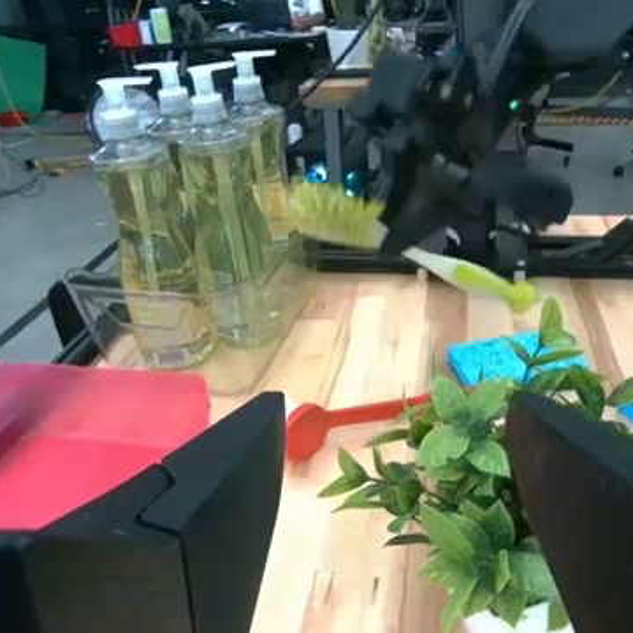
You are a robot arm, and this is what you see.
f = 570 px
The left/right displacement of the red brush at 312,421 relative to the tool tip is 3.8 cm to the left.
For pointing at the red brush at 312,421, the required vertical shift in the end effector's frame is down.
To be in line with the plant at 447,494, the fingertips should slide 2.9 cm to the right.
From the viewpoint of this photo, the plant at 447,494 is 22.6 cm away.
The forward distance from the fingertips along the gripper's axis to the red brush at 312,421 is 27.0 cm.
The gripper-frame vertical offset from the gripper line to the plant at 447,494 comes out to 8.6 cm down.
